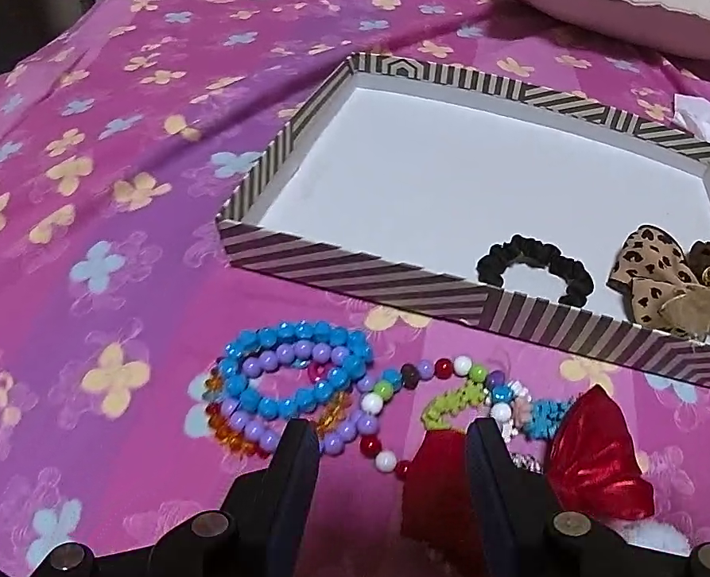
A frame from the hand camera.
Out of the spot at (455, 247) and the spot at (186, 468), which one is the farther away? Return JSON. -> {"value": "spot at (455, 247)"}
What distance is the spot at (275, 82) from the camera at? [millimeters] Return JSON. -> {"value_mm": 389}
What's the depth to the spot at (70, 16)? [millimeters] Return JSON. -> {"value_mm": 1278}
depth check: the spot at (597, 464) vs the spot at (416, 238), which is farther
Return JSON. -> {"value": "spot at (416, 238)"}
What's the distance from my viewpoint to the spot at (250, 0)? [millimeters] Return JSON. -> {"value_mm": 606}
